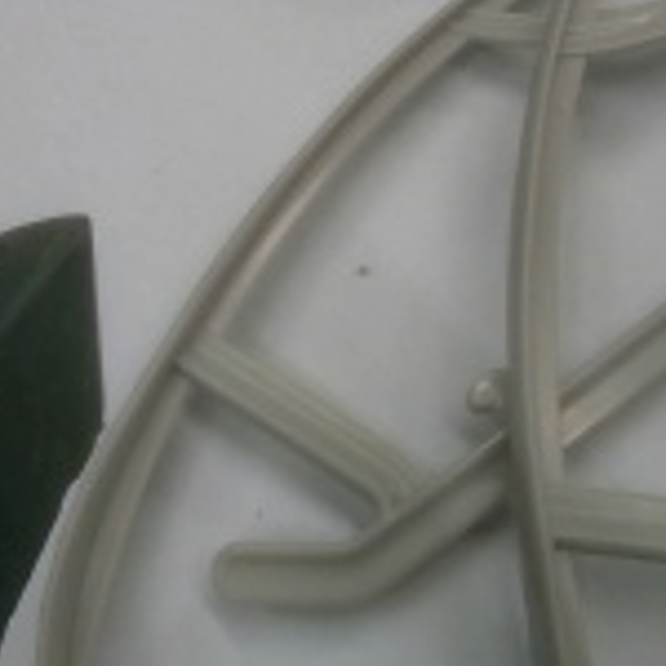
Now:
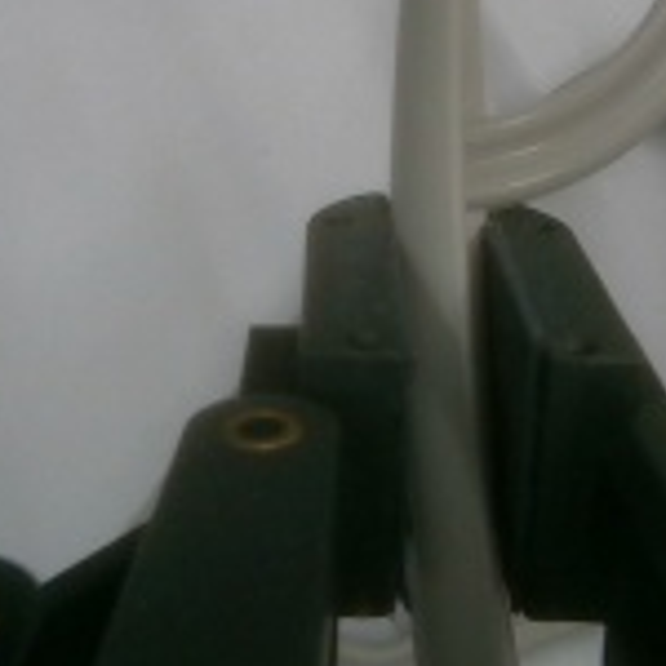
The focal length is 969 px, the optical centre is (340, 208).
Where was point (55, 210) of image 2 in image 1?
out of view
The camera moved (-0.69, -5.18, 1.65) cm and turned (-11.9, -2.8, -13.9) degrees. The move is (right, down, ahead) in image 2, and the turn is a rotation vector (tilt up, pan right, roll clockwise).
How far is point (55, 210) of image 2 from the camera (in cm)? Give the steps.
Match in image 1: out of view, so can't triangulate
Depth ≈ 20.1 cm
